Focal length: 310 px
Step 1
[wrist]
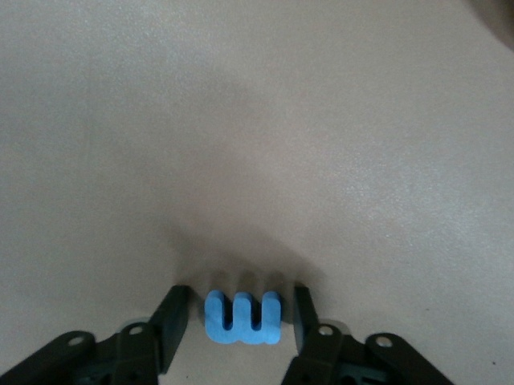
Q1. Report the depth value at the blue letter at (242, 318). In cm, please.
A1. About 14.6 centimeters

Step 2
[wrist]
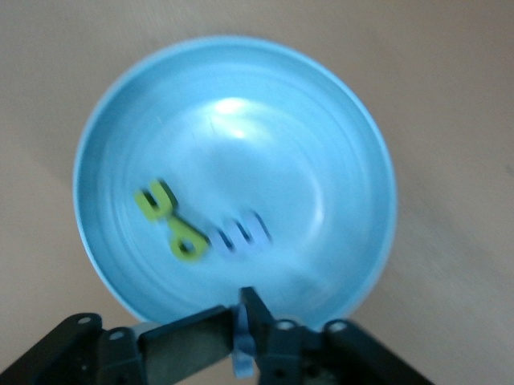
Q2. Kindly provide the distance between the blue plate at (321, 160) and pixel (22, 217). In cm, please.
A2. About 22.5 centimeters

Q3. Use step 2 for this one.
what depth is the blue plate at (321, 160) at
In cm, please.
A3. About 20.0 centimeters

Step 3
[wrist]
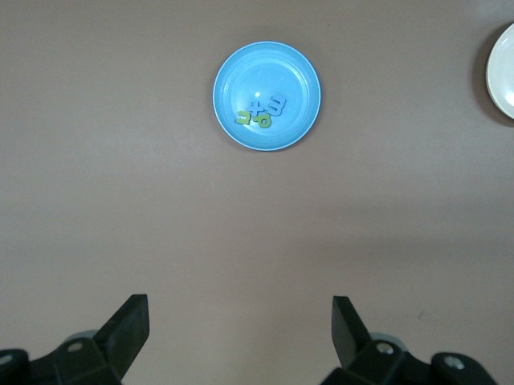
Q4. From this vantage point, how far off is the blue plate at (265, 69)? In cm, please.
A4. About 58.8 centimeters

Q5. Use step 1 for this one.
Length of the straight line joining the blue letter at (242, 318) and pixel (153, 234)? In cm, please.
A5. About 5.8 centimeters

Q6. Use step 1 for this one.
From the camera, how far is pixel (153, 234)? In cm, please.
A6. About 14.7 centimeters

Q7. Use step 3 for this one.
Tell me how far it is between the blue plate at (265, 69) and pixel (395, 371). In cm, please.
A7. About 57.5 centimeters

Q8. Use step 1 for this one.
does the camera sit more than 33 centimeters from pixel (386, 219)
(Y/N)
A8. N

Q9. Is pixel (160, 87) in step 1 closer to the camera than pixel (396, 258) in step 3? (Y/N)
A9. Y

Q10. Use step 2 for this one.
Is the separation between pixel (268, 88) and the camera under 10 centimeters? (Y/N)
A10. N

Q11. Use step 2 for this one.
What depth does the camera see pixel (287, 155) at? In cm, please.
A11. About 20.3 centimeters

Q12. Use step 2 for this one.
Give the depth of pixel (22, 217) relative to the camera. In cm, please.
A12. About 23.3 centimeters

